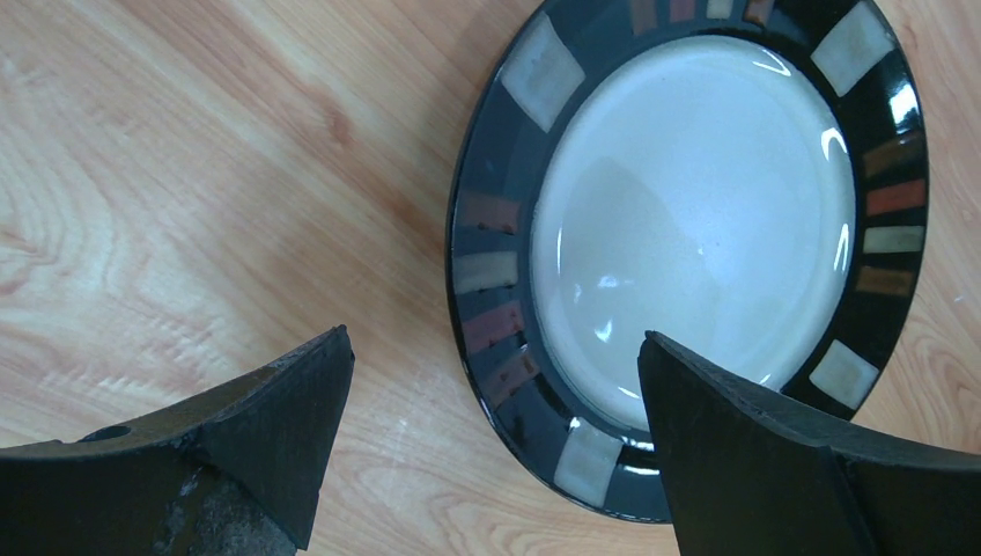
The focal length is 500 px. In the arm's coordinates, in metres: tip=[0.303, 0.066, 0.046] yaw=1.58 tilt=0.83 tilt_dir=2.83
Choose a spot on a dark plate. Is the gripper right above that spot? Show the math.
Dark plate: at (553, 431)
Going straight down, the gripper lands at: (481, 332)
Offset right in the image: about 0.030 m
Offset up in the image: about -0.039 m
Image right, in the arm's axes = (cos(yaw), sin(yaw)) = (cos(1.58), sin(1.58)) = (-0.009, 1.000)
Image up, in the arm's axes = (-sin(yaw), cos(yaw)) = (-1.000, -0.009)
Move = offset right * image right + offset up * image up = 0.030 * (-0.009, 1.000) + (-0.039) * (-1.000, -0.009) = (0.039, 0.030) m
Target = tip + move = (0.303, 0.066) + (0.039, 0.030) = (0.342, 0.096) m
Distance to move = sqrt(0.039^2 + 0.030^2) = 0.049 m
Lined up (within 0.02 m)? 0.049 >= 0.02, so no
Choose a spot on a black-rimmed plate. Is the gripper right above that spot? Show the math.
Black-rimmed plate: at (690, 199)
Going straight down, the gripper lands at: (481, 332)
Offset right in the image: about 0.091 m
Offset up in the image: about 0.045 m
Image right, in the arm's axes = (cos(yaw), sin(yaw)) = (cos(1.58), sin(1.58)) = (-0.009, 1.000)
Image up, in the arm's axes = (-sin(yaw), cos(yaw)) = (-1.000, -0.009)
Move = offset right * image right + offset up * image up = 0.091 * (-0.009, 1.000) + 0.045 * (-1.000, -0.009) = (-0.046, 0.091) m
Target = tip + move = (0.303, 0.066) + (-0.046, 0.091) = (0.257, 0.157) m
Distance to move = sqrt((-0.046)^2 + 0.091^2) = 0.102 m
Lined up (within 0.02 m)? 0.102 >= 0.02, so no
